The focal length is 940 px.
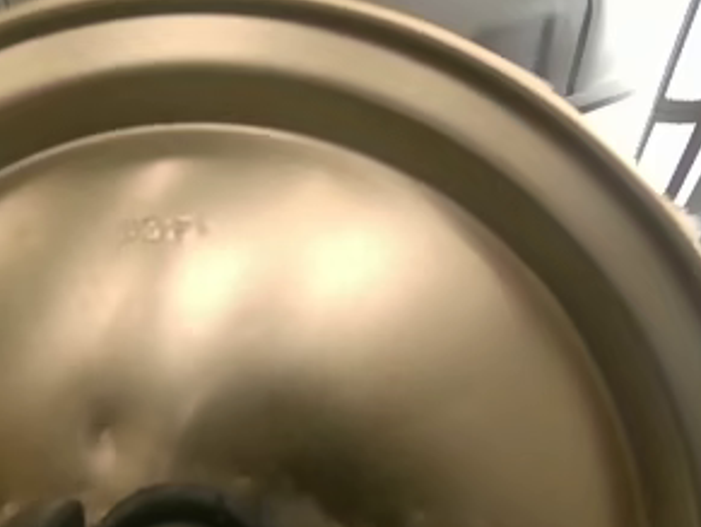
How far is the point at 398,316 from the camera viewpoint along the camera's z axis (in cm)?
14.3

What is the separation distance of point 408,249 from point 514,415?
30 millimetres

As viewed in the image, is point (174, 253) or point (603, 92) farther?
point (603, 92)

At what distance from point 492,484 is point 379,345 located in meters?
0.027

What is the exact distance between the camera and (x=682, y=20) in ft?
6.547

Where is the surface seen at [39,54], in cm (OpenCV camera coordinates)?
(-4.4, -3.0, 13.3)

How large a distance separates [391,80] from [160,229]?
4.1cm

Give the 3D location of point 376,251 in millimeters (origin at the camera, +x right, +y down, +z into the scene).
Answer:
(4, -2, 144)

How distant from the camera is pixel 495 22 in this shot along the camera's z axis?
1995 millimetres

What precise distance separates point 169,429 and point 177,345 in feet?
0.042

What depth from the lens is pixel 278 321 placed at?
14.1 centimetres

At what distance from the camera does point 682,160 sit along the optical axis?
2447 mm

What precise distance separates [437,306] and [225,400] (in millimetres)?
35

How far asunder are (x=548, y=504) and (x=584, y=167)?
0.167 feet

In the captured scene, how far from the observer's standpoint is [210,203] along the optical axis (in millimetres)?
141

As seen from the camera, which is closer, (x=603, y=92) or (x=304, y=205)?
(x=304, y=205)

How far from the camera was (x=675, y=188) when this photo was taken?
2587 millimetres

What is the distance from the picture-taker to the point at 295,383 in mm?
141

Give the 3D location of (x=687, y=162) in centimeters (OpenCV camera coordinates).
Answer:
(85.4, -25.4, 246.3)

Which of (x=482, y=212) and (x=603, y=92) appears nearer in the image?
(x=482, y=212)

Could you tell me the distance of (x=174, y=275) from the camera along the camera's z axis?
0.140 m
